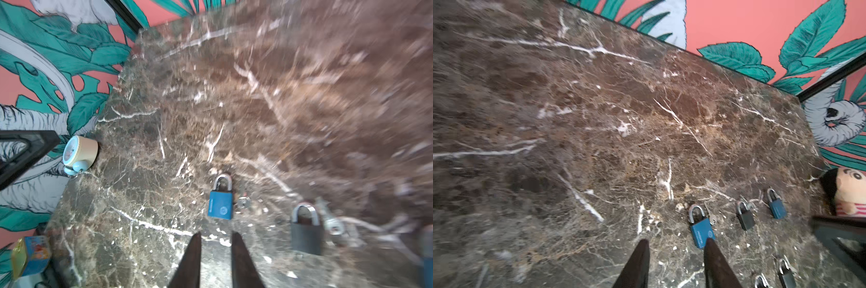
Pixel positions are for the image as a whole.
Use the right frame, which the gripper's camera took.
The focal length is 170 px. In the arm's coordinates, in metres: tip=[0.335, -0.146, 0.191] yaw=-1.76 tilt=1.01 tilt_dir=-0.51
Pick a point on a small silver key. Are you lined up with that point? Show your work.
Small silver key: pixel (711, 218)
Where the gripper would land if lowered straight down: (612, 245)
Gap right in the image ≈ 0.173 m
Gap up in the image ≈ 0.040 m
Image right, in the arm's axes = (cos(yaw), sin(yaw)) = (cos(-1.76), sin(-1.76)) = (-0.188, -0.982)
Image up, in the arm's axes = (-sin(yaw), cos(yaw)) = (0.982, -0.188)
Move = gap right × image right + gap up × image up = 0.173 × (-0.188, -0.982) + 0.040 × (0.982, -0.188) = (0.007, -0.177) m
Target = tip + move = (0.335, -0.146) + (0.007, -0.177) = (0.342, -0.323) m
Length of the move = √(0.007² + (-0.177)²) = 0.177 m
Lined up (within 0.02 m)? 0.177 ≥ 0.02, so no
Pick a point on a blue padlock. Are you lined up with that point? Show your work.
Blue padlock: pixel (701, 230)
Where the gripper would land if lowered straight down: (612, 245)
Gap right in the image ≈ 0.137 m
Gap up in the image ≈ 0.019 m
Image right, in the arm's axes = (cos(yaw), sin(yaw)) = (cos(-1.76), sin(-1.76)) = (-0.188, -0.982)
Image up, in the arm's axes = (-sin(yaw), cos(yaw)) = (0.982, -0.188)
Move = gap right × image right + gap up × image up = 0.137 × (-0.188, -0.982) + 0.019 × (0.982, -0.188) = (-0.007, -0.138) m
Target = tip + move = (0.335, -0.146) + (-0.007, -0.138) = (0.328, -0.284) m
Length of the move = √((-0.007)² + (-0.138)²) = 0.138 m
Lined up (within 0.02 m)? 0.138 ≥ 0.02, so no
